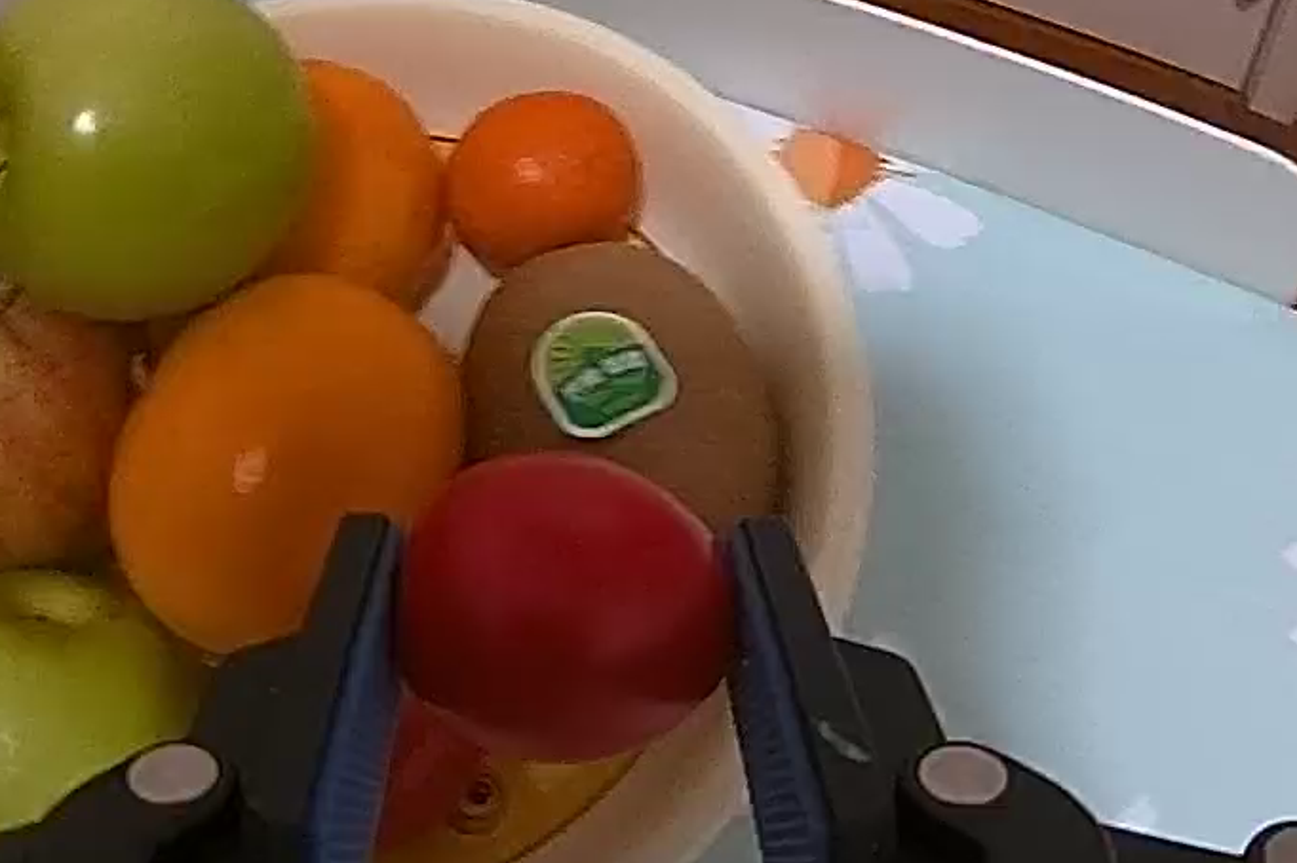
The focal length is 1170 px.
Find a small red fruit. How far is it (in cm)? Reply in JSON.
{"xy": [567, 607], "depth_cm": 10.0}
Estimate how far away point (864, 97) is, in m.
0.23
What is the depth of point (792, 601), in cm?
9.7
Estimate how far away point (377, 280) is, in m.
0.20
